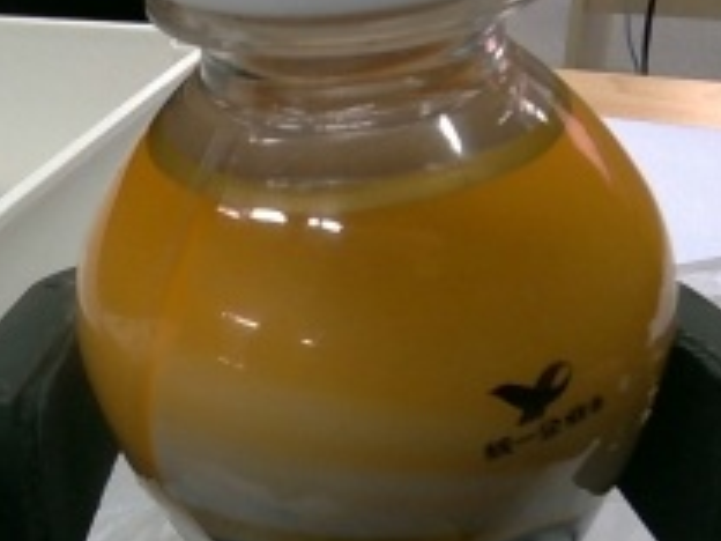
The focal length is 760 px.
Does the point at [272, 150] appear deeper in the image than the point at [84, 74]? nope
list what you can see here a bottle of liquid, dark gripper fingers, a white tray-like surface, a wooden edge, a thin dark cable
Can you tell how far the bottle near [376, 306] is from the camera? I'd say 6.1 cm.
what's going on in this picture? a close-up of a rounded clear bottle partly filled with orange-yellow liquid, sitting between two dark gripper fingers.
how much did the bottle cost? can't tell from a photo
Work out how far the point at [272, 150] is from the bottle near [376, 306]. Around 1.7 cm, point to point.
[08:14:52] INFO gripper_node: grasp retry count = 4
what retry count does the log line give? 4
